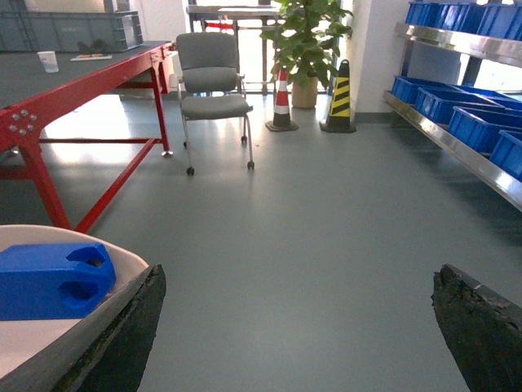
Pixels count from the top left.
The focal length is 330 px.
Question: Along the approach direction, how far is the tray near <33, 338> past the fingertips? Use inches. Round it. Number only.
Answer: 3

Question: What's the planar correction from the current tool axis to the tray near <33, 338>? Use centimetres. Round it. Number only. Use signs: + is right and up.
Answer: [-19, -14]

